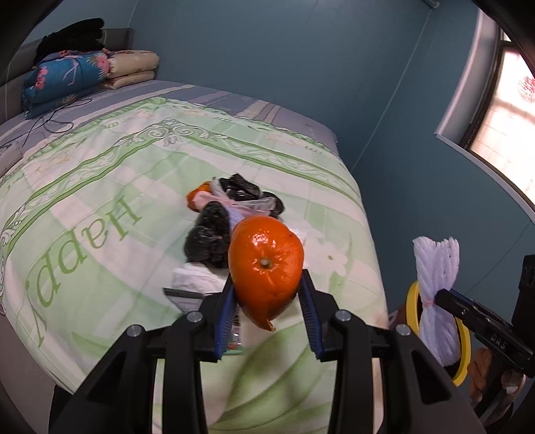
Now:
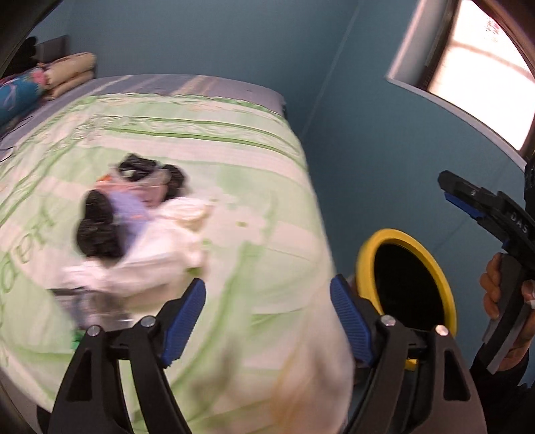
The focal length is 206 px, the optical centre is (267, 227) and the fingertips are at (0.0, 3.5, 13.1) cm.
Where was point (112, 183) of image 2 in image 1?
[216, 196]
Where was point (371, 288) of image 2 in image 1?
[417, 327]
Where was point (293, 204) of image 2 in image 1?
[363, 246]
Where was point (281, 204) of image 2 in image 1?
[356, 245]
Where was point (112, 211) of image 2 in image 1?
[231, 226]
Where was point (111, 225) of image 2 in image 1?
[230, 238]
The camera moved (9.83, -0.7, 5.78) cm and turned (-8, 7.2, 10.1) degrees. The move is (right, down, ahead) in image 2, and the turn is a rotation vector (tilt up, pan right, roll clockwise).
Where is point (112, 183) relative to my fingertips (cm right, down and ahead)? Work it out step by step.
Same point in image 1: (216, 196)
Lens distortion: too large to triangulate
Estimated depth ≈ 23.1 cm
Right of the camera ≈ -22.5 cm
Down from the camera ≈ -6.3 cm
Offset = (right, down, depth) - fingertips = (-22.5, -6.3, 23.1) - (0.0, 3.5, 13.1) = (-22.5, -9.8, 10.0) cm
Would the fingertips close on that exact spot? no
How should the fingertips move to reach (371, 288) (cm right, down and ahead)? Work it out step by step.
Same point in image 1: (417, 327)
Lens distortion: too large to triangulate
Estimated depth ≈ 24.3 cm
Right of the camera ≈ 13.9 cm
Down from the camera ≈ 8.2 cm
Offset = (right, down, depth) - fingertips = (13.9, 8.2, 24.3) - (0.0, 3.5, 13.1) = (13.9, 4.7, 11.2) cm
Would the fingertips close on that exact spot? no
